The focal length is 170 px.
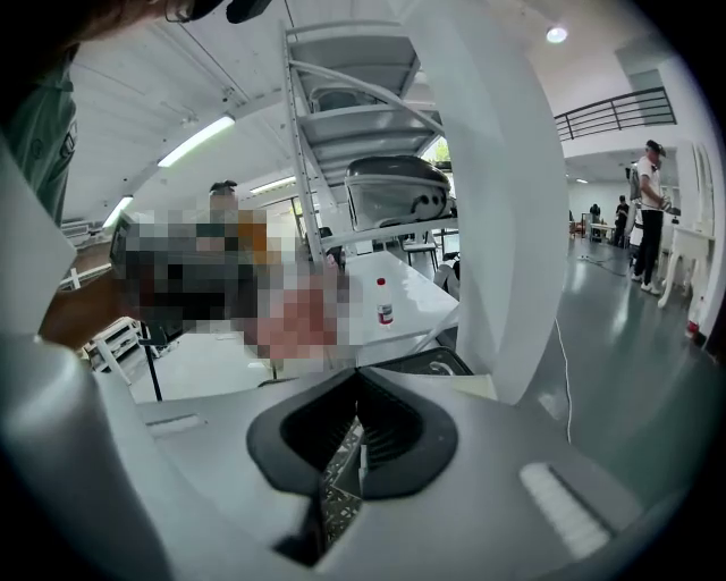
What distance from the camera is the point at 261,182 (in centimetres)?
357.6

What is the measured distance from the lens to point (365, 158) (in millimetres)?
522

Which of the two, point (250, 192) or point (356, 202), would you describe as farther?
point (250, 192)

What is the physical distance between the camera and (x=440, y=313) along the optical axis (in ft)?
2.487

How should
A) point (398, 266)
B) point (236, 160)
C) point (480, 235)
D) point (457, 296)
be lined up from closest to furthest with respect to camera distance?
point (480, 235)
point (457, 296)
point (398, 266)
point (236, 160)

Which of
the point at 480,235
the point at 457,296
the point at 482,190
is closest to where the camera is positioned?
the point at 482,190

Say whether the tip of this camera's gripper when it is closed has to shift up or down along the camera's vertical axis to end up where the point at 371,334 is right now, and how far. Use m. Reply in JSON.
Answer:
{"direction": "down", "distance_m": 0.147}

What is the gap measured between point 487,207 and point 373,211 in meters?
0.334

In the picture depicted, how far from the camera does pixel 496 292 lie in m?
0.365

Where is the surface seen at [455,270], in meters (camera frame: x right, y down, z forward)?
(0.667, -0.119, 1.125)

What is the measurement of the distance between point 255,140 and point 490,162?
3479 millimetres

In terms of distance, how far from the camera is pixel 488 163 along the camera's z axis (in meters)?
0.283

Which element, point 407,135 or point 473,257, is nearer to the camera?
point 473,257

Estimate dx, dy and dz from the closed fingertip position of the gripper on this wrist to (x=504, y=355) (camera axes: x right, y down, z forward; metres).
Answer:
(0.375, 0.123, 0.243)

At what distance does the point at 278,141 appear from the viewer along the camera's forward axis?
2.318 meters

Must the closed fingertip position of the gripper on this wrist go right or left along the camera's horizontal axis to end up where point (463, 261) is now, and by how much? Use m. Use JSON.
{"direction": "right", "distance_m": 0.325}

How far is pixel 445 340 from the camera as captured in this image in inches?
35.50

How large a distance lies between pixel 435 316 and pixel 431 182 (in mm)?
558

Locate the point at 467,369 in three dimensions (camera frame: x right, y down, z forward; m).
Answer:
(0.296, 0.227, 0.405)

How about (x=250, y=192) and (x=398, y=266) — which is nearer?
(x=398, y=266)

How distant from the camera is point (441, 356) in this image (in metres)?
0.475

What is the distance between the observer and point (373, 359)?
668mm

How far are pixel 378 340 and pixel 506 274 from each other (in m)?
0.503

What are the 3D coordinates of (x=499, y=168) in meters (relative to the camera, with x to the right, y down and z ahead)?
(0.291, -0.250, 0.259)

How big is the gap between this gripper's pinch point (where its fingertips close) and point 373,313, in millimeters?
774

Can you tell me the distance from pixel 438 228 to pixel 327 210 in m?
4.998

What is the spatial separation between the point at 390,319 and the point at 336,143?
31.88 inches
